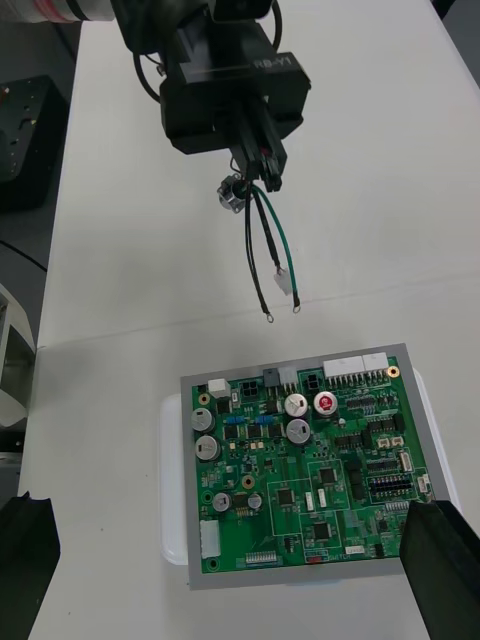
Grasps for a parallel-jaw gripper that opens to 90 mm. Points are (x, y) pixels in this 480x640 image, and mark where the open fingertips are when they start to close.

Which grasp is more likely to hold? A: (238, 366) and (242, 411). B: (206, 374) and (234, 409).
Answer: B

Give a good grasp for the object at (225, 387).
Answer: [[221, 413], [222, 369]]

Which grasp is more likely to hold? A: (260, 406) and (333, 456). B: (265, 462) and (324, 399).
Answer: A

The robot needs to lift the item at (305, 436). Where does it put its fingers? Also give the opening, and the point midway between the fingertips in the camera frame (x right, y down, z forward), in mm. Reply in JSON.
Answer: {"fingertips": [[293, 378], [305, 467]], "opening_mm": 68, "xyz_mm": [50, 77, 305]}

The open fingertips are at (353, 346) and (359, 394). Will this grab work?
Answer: Yes

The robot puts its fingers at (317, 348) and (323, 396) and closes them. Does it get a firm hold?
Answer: No

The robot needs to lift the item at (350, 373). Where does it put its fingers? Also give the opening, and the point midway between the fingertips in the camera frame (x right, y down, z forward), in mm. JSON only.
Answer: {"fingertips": [[350, 346], [362, 395]], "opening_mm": 40, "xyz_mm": [97, 39, 313]}

